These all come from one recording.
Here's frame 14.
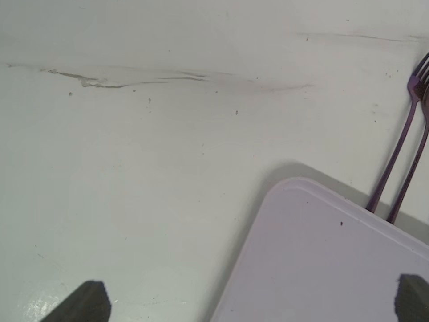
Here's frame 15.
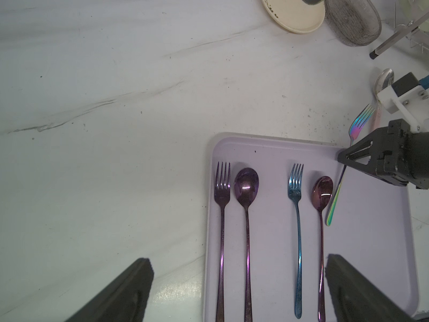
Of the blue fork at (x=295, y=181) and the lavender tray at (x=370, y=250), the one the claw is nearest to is the blue fork.
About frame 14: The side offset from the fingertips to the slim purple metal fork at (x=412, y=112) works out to 19.0 cm to the right.
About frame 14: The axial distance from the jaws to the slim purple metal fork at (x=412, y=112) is 22.0 cm.
